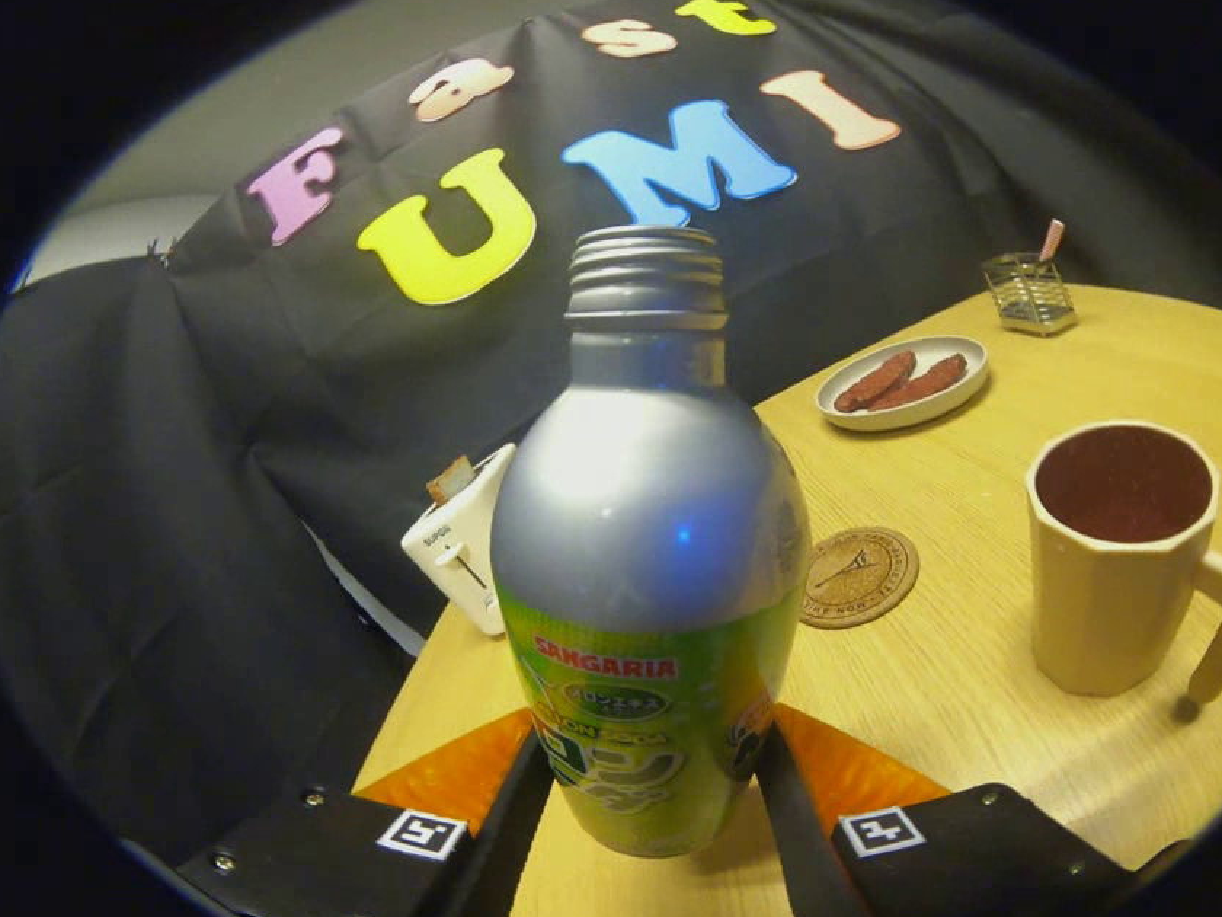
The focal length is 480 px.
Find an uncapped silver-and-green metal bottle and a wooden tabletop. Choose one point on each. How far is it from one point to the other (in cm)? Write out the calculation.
Uncapped silver-and-green metal bottle: pixel (648, 562), depth ~ 7.3 cm
Wooden tabletop: pixel (992, 664), depth ~ 18.5 cm
Gap in the image plane ~ 18.4 cm
Depth gap = 18.5 - 7.3 = 11.2 cm
Total distance = sqrt(gap in the image plane**2 + depth gap**2) = sqrt(18.4**2 + 11.2**2) = 21.5 cm
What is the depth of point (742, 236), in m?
0.61
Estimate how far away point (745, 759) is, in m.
0.11
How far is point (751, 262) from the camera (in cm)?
63.2
